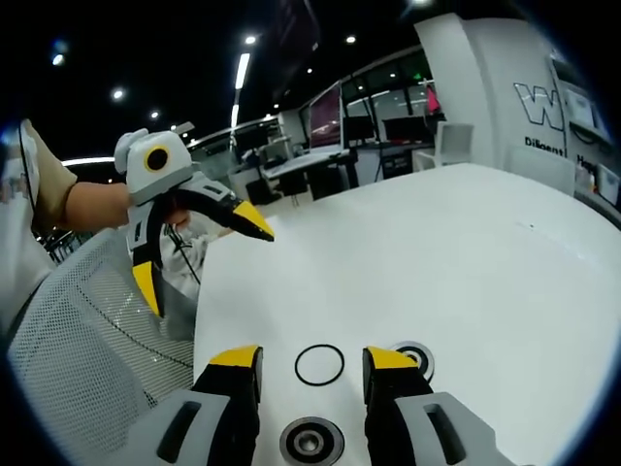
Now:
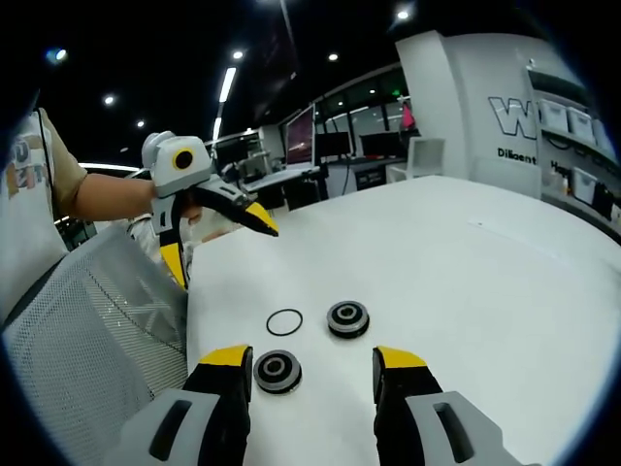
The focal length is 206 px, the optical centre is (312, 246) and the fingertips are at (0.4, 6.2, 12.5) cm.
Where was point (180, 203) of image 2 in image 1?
[161, 209]
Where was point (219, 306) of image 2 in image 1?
[228, 312]
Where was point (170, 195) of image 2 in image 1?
[147, 201]
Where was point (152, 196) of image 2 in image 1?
[130, 204]
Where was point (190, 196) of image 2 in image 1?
[174, 199]
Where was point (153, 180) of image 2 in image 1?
[128, 185]
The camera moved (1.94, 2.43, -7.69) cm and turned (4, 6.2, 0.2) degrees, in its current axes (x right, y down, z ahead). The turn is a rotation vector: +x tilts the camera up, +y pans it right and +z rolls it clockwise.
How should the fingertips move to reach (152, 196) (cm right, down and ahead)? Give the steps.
In image 1: (130, 204)
Lens distortion: too large to triangulate
Depth ≈ 20.8 cm
Right of the camera ≈ -21.5 cm
Down from the camera ≈ -6.8 cm
From the fingertips = (right, down, depth) − fingertips = (-21.5, -6.8, 20.8) − (0.4, 6.2, 12.5) = (-21.9, -13.0, 8.3) cm
Is that point where the fingertips would close? no
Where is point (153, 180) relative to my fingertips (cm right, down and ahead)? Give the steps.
In image 1: (128, 185)
Lens distortion: too large to triangulate
Depth ≈ 17.9 cm
Right of the camera ≈ -18.7 cm
Down from the camera ≈ -7.9 cm
From the fingertips = (right, down, depth) − fingertips = (-18.7, -7.9, 17.9) − (0.4, 6.2, 12.5) = (-19.1, -14.1, 5.4) cm
Is that point where the fingertips would close? no
